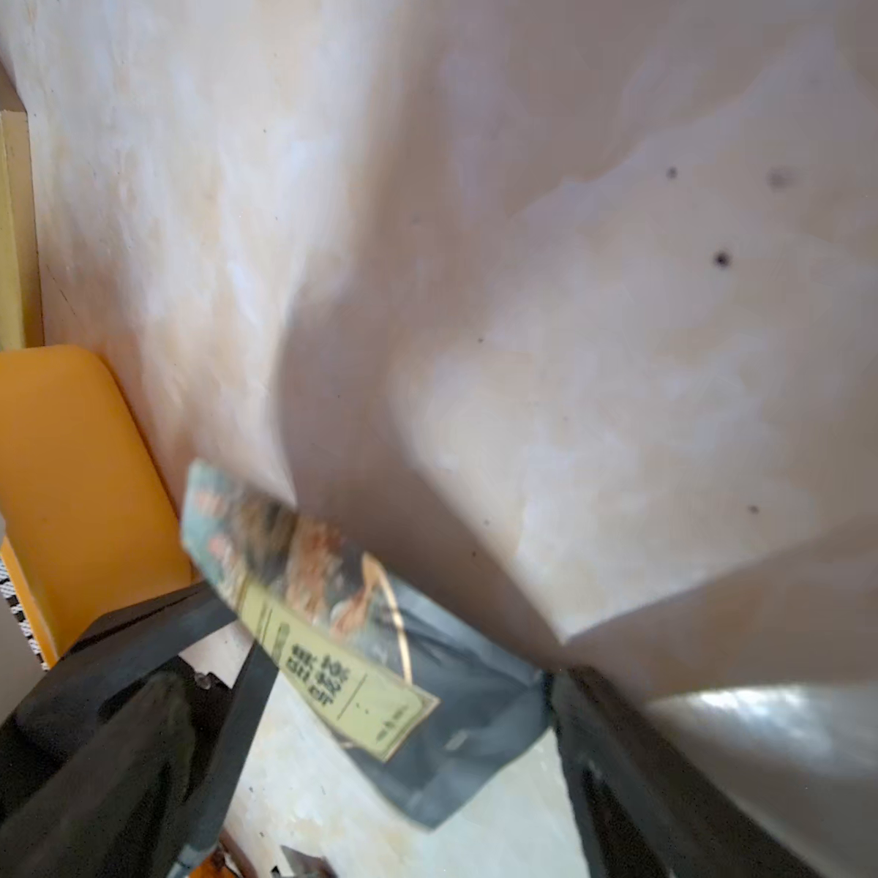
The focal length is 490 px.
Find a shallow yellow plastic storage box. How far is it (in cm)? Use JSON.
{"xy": [50, 440], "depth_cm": 21.6}
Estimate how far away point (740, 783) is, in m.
0.080
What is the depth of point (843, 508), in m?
0.060
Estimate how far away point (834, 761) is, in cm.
6.9
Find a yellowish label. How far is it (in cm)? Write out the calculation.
Location: (357, 693)
Edge pixels: (241, 619), (411, 731)
Size in pixels = √((411 − 241)² + (731 − 619)²) = 204 px
True size ≈ 4.8 cm
Distance = focal length × true size / size in pixels = 490 × 4.8 / 204 = 11.5 cm
